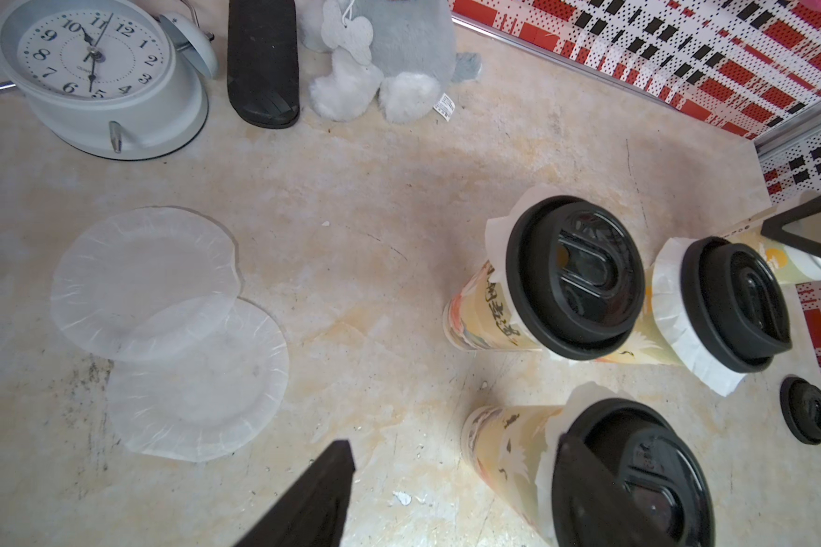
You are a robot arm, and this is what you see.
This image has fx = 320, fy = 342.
- Is the separation between the black lid seen at (574, 261) and the tool tip below 9 cm? Reply YES or NO.
= NO
- Advance the TCP 43 cm along its approach direction: would it remain short of the white alarm clock? Reply YES or NO.
= NO
- How far past the fingertips, in the pointing direction, is the cup seen at (509, 436), in centimeters?
= 8.4
